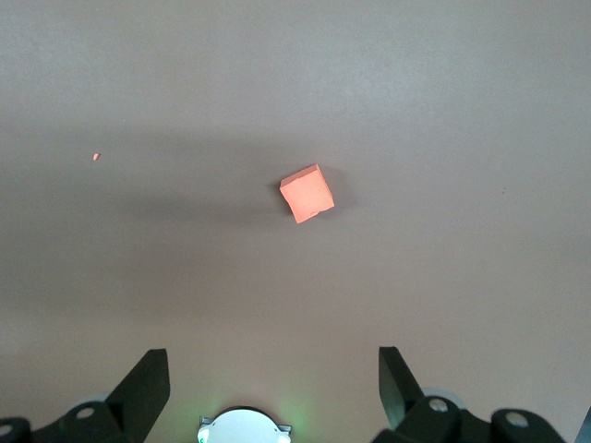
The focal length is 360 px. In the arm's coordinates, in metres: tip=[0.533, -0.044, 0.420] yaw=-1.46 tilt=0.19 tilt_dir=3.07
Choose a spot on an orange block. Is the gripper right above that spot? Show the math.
Orange block: at (307, 193)
Where the gripper would land: (296, 187)
Gap right in the image ≈ 0.015 m
Gap up in the image ≈ -0.009 m
Image right, in the arm's axes = (cos(yaw), sin(yaw)) = (cos(-1.46), sin(-1.46)) = (0.111, -0.994)
Image up, in the arm's axes = (-sin(yaw), cos(yaw)) = (0.994, 0.111)
Move = gap right × image right + gap up × image up = 0.015 × (0.111, -0.994) + (-0.009) × (0.994, 0.111) = (-0.007, -0.016) m
New position = tip + move = (0.533, -0.044) + (-0.007, -0.016) = (0.526, -0.060) m
Distance to move = √((-0.007)² + (-0.016)²) = 0.017 m
Lined up (within 0.02 m)? 0.017 < 0.02, so yes
